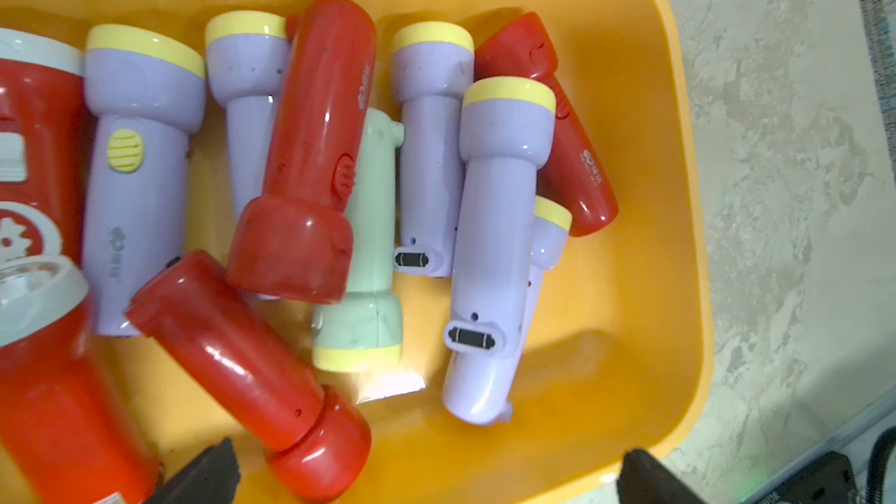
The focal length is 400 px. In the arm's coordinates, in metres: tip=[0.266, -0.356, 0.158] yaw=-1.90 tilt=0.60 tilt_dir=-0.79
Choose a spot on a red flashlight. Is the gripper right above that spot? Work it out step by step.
Red flashlight: at (292, 246)
Spot straight below the gripper: (373, 373)
Offset right in the image ≈ -0.035 m
Offset up in the image ≈ 0.053 m
Image right, in the arm's axes = (cos(yaw), sin(yaw)) = (cos(-1.90), sin(-1.90)) = (-0.323, -0.946)
Image up, in the arm's axes = (-sin(yaw), cos(yaw)) = (0.946, -0.323)
Move = offset right × image right + offset up × image up = -0.035 × (-0.323, -0.946) + 0.053 × (0.946, -0.323) = (0.061, 0.016) m
Target = tip + move = (0.266, -0.356) + (0.061, 0.016) = (0.327, -0.340) m
Length of the move = √(0.061² + 0.016²) = 0.063 m
Lined up (within 0.02 m)? 0.063 ≥ 0.02, so no
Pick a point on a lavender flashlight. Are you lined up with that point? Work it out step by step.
Lavender flashlight: at (510, 105)
Spot straight below the gripper: (373, 373)
Offset right in the image ≈ 0.063 m
Offset up in the image ≈ 0.121 m
Image right, in the arm's axes = (cos(yaw), sin(yaw)) = (cos(-1.90), sin(-1.90)) = (-0.323, -0.946)
Image up, in the arm's axes = (-sin(yaw), cos(yaw)) = (0.946, -0.323)
Move = offset right × image right + offset up × image up = 0.063 × (-0.323, -0.946) + 0.121 × (0.946, -0.323) = (0.094, -0.099) m
Target = tip + move = (0.266, -0.356) + (0.094, -0.099) = (0.360, -0.455) m
Length of the move = √(0.094² + (-0.099)²) = 0.137 m
Lined up (within 0.02 m)? 0.137 ≥ 0.02, so no
